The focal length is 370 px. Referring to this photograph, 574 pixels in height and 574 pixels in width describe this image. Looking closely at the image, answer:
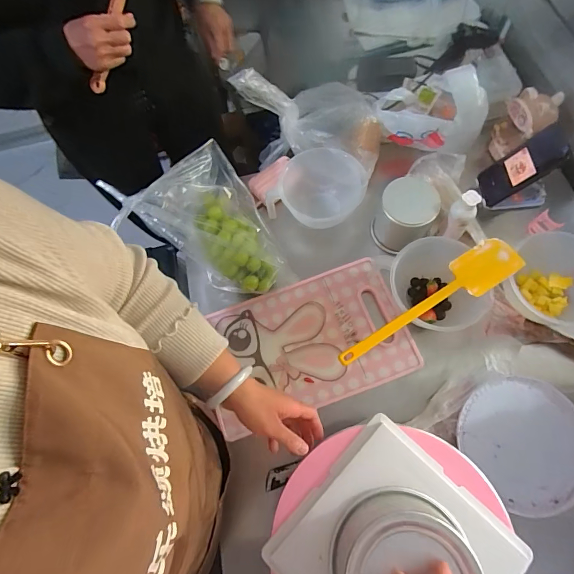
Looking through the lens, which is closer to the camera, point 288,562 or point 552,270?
point 288,562

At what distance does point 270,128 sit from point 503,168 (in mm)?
1071

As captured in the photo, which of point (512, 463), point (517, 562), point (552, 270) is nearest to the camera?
point (517, 562)

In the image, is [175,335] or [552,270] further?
[552,270]

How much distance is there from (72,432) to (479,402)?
58.0 centimetres

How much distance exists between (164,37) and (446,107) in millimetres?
640

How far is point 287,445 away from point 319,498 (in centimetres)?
7.9

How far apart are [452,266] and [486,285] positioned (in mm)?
58

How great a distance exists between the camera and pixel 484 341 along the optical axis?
613 millimetres

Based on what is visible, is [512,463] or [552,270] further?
[552,270]

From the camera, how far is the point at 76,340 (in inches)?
11.62

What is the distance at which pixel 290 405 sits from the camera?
0.48 m

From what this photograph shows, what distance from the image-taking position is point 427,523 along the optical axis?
385 mm

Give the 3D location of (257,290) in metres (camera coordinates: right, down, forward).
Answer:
(-0.051, 0.006, 0.648)

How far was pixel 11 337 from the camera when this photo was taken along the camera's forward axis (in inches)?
9.98

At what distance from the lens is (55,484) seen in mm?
255

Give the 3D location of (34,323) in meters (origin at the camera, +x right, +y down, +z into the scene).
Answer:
(-0.180, 0.026, 0.267)

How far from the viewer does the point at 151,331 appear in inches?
17.65

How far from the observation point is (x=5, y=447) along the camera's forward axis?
24.6cm

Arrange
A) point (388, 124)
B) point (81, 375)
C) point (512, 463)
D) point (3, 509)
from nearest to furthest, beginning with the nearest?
point (3, 509) < point (81, 375) < point (512, 463) < point (388, 124)

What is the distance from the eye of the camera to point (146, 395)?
1.116ft

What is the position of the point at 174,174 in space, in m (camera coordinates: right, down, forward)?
(-0.193, -0.193, 0.640)

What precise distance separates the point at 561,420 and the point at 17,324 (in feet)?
2.38
